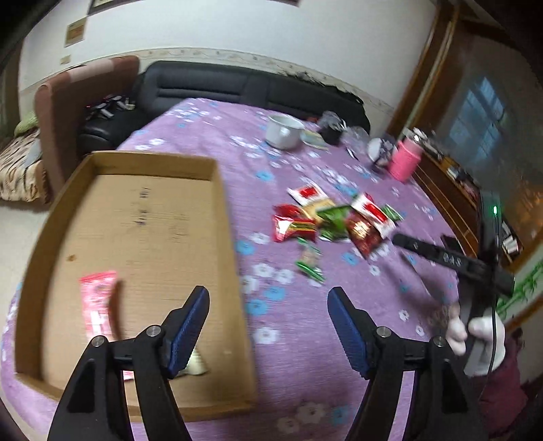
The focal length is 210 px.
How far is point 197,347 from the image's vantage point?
14.9 cm

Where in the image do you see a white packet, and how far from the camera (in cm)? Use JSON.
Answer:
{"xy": [196, 366], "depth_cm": 13.2}

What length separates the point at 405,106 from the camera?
47.85 inches

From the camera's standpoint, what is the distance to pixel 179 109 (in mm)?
486

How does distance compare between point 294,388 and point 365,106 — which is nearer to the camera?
point 294,388

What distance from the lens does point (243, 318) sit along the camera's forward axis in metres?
0.15

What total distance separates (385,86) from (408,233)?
1836 millimetres

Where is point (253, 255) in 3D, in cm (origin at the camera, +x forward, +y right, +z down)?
(23.7, -1.7, 2.4)

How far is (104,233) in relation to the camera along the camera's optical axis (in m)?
0.18

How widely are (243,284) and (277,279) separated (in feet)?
0.13

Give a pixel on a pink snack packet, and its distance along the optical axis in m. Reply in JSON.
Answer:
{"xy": [96, 302], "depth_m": 0.122}

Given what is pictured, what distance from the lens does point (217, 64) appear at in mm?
1183

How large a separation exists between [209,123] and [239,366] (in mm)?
511

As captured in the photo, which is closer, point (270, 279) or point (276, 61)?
point (270, 279)

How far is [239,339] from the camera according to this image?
0.493 feet

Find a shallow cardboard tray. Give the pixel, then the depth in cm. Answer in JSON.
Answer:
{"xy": [192, 232], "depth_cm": 22.7}

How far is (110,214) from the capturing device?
20.1cm

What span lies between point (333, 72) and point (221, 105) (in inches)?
53.67

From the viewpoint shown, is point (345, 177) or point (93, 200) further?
point (345, 177)

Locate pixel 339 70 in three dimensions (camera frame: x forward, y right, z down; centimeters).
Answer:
(127.3, 59.7, -136.9)
